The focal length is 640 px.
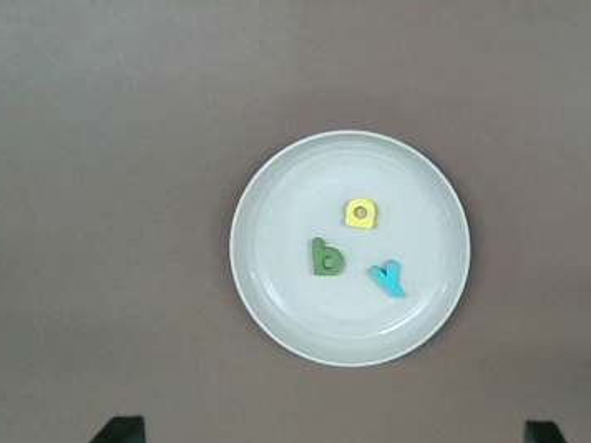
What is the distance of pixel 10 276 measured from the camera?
1.997ft

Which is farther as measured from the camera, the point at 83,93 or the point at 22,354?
the point at 22,354

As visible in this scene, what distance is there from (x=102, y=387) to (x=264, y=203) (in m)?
0.23

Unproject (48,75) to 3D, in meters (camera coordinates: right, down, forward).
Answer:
(-0.208, -0.125, 0.576)

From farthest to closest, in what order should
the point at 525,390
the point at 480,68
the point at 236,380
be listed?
1. the point at 236,380
2. the point at 525,390
3. the point at 480,68

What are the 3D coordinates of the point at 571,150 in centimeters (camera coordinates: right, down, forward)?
(23.2, -6.0, 51.3)

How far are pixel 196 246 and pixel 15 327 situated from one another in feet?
0.60

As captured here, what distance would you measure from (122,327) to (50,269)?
0.266ft

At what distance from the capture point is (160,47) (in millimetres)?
556

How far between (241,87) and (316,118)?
0.07m

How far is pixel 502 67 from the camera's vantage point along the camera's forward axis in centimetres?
51.3

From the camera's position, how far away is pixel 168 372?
0.60m

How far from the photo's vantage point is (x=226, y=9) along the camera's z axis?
54.2 centimetres

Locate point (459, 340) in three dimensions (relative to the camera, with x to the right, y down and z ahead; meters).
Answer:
(0.143, 0.105, 0.552)

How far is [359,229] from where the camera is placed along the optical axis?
547 mm

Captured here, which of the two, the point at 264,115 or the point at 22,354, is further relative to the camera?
the point at 22,354

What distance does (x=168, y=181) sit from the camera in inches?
22.54

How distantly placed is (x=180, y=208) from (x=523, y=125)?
30.2 cm

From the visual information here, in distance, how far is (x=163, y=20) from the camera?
1.812 feet

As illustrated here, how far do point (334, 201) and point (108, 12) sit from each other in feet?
0.81

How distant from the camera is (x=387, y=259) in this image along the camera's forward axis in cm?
54.6

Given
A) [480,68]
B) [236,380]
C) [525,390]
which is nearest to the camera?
[480,68]

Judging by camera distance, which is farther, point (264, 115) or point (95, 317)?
point (95, 317)
